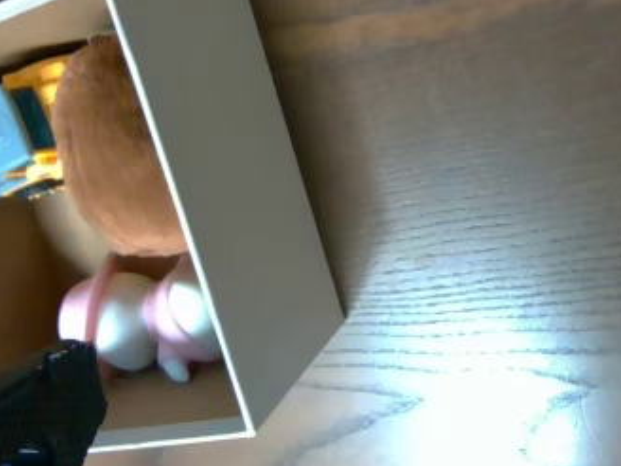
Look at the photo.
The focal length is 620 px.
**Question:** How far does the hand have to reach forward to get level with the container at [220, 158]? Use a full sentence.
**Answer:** The container at [220, 158] lies ahead of the gripper tips, along the gripper axis, by 17.1 cm.

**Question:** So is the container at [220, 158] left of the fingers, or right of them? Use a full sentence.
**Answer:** Aligning the TCP with the container at [220, 158] requires a shift to the left.

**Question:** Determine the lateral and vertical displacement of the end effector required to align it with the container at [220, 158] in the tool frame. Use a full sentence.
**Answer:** To center the container at [220, 158] on the tool axis, the gripper moves 7.2 cm left and 3.4 cm down.

